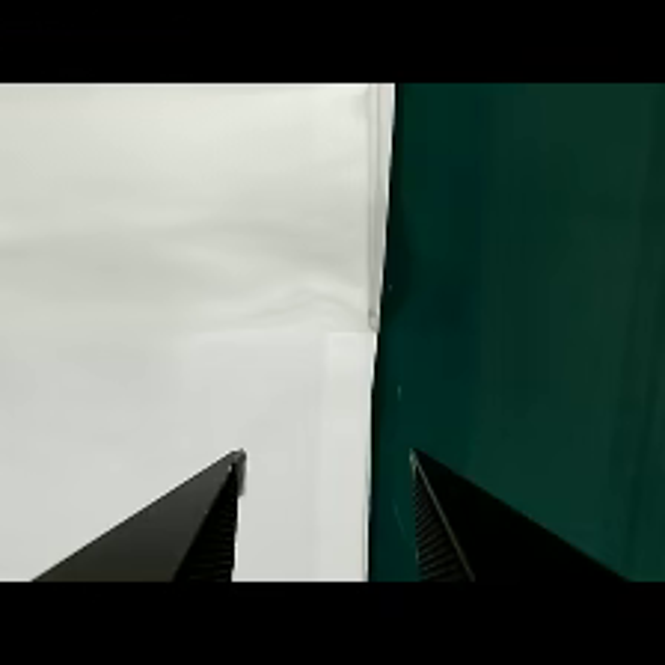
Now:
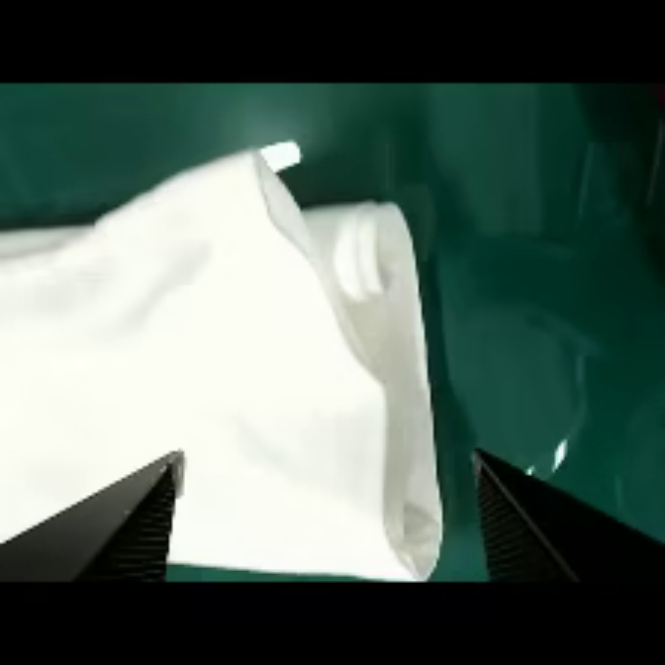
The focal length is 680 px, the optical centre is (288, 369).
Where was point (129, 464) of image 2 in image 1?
[208, 353]
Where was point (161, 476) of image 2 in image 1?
on the gripper
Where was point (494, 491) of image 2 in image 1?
on the gripper
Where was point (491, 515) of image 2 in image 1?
on the gripper
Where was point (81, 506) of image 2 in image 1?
on the gripper
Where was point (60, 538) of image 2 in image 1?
on the gripper
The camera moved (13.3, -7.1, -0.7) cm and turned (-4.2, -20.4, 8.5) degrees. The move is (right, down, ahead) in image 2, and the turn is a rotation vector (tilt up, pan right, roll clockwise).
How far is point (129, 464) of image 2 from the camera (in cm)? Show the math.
In image 1: (208, 353)
Lens distortion: small
Without the rotation = (208, 353) rotated by (4.2, 20.4, -8.5) degrees = (448, 296)
Shift in x = 448 - 129 = 319 px
Pixels from centre = 448 - 288 = 160 px
Depth = (focal length * move right - pixels from centre * move ahead) / shift = (680 * 13.3 - 160 * (-0.7)) / 319 = (9044 - (-112)) / 319 = 9156 / 319 = 28.7 cm
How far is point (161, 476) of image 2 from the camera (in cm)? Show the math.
In image 1: it moves with the camera, so can't triangulate
Estimated depth: about 15.2 cm
